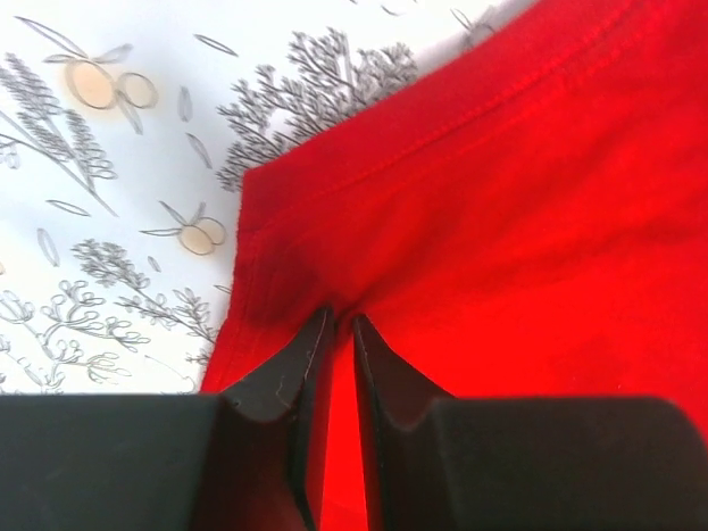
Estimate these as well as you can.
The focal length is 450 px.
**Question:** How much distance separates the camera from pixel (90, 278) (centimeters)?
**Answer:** Approximately 14.1 centimeters.

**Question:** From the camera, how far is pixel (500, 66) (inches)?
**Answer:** Approximately 3.9 inches.

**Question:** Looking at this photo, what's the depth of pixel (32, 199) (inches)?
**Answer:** Approximately 4.9 inches.

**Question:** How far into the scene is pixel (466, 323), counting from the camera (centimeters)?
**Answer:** Approximately 14.6 centimeters.

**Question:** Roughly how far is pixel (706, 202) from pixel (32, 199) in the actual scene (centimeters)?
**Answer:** Approximately 18.5 centimeters.

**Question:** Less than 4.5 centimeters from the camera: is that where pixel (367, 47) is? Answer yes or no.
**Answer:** No.

